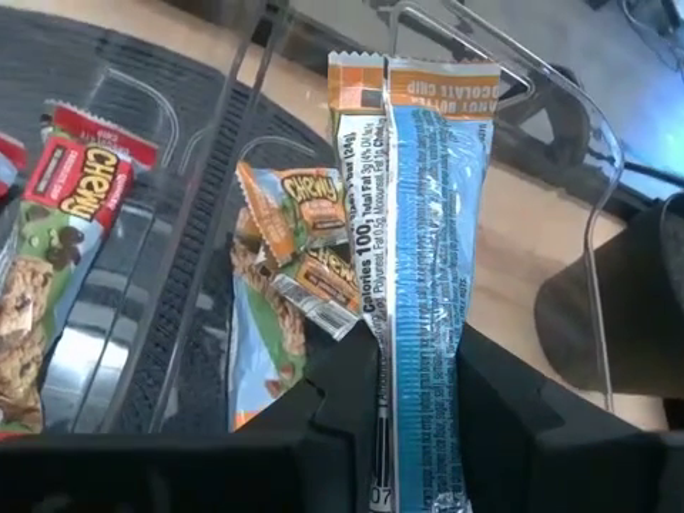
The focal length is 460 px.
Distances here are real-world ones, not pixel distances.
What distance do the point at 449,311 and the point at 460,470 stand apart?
2.9cm

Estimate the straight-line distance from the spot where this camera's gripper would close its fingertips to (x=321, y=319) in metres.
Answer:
0.08

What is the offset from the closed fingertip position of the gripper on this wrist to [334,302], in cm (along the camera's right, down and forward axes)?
(-1.9, 0.0, 8.4)

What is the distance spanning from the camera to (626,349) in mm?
244

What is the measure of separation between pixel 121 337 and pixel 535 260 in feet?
0.85

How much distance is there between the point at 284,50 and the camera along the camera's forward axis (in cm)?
27.8

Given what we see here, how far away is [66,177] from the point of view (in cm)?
18.3

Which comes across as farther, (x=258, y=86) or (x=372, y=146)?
(x=258, y=86)

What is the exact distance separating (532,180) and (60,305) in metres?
0.31

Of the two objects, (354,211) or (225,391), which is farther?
(225,391)

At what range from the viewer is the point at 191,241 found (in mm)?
210

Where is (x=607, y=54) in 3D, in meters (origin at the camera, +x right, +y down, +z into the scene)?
(1.526, -1.156, 2.566)

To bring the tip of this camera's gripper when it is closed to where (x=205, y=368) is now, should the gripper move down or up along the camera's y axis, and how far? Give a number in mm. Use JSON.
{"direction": "down", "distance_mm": 27}

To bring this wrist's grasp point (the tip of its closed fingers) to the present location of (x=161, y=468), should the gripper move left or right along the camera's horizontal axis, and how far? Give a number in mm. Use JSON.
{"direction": "left", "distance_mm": 30}

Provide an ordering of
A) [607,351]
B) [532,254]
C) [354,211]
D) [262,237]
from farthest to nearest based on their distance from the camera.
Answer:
[532,254] > [607,351] > [262,237] > [354,211]

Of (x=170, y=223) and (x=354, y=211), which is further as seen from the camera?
(x=170, y=223)

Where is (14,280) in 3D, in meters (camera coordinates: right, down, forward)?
(-0.107, 0.008, 0.156)

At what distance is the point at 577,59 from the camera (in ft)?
7.81

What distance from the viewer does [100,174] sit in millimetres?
191

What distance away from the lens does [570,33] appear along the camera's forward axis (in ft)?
8.01

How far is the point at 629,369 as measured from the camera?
24.8 centimetres

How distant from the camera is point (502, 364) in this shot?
3.17 inches

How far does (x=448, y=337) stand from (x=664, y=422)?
0.33m

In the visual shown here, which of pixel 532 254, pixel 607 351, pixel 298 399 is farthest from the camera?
pixel 532 254

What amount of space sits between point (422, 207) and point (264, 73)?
20.6cm

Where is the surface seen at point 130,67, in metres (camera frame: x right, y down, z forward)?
(-0.102, -0.092, 0.229)

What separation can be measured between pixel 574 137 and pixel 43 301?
346mm
